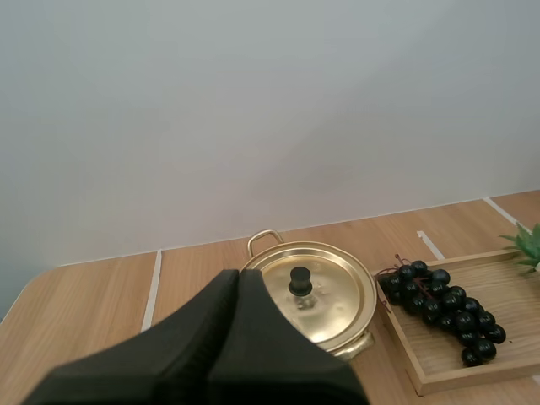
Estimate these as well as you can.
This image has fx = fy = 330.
<question>Depth-wise, pixel <454, 218> or pixel <29, 139>: which comes first?</question>
<answer>pixel <29, 139></answer>
<question>Depth-wise, pixel <506, 133> or pixel <219, 292>: which comes first?</question>
<answer>pixel <219, 292></answer>
<question>Depth-wise, pixel <281, 94> or pixel <321, 182>: which comes first?</question>
<answer>pixel <281, 94></answer>
